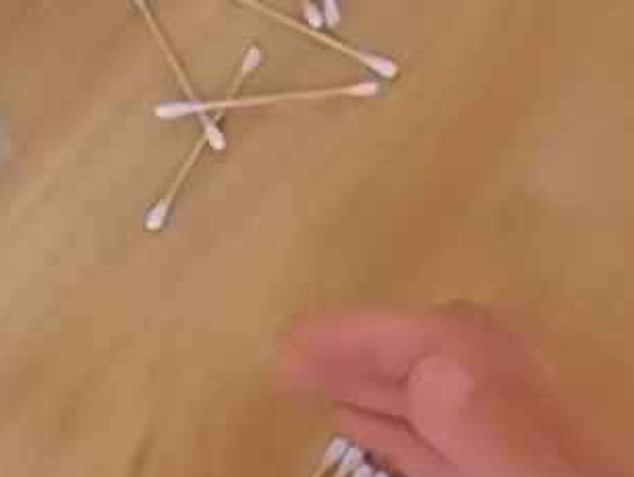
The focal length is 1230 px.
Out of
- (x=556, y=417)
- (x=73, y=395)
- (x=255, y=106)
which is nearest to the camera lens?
(x=556, y=417)

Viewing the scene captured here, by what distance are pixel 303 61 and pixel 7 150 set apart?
0.10 metres

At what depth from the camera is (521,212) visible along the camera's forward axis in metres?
0.39

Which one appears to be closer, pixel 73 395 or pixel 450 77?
pixel 73 395

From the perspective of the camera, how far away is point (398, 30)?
0.41m

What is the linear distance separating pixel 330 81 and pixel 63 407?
0.14 meters

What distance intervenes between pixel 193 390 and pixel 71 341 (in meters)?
0.04

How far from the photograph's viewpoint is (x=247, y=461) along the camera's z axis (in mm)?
357

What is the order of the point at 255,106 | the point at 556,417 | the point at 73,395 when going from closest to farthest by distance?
1. the point at 556,417
2. the point at 73,395
3. the point at 255,106

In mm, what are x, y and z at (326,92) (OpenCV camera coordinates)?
(3, -48, 405)

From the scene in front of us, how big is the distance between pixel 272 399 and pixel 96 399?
52mm

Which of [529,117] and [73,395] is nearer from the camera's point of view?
[73,395]

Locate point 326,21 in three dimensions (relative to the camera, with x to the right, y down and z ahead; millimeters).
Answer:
(3, -72, 412)

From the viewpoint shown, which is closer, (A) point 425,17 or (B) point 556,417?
(B) point 556,417

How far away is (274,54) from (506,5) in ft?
0.27

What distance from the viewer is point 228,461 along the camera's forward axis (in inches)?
14.04

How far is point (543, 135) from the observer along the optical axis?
40.1 centimetres

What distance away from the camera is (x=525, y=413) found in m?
0.28

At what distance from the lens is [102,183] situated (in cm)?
38.8

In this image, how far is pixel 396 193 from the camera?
15.53 inches

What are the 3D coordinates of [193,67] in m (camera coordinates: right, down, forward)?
(-0.041, -0.056, 0.408)

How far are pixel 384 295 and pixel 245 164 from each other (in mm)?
62

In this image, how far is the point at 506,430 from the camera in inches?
10.88
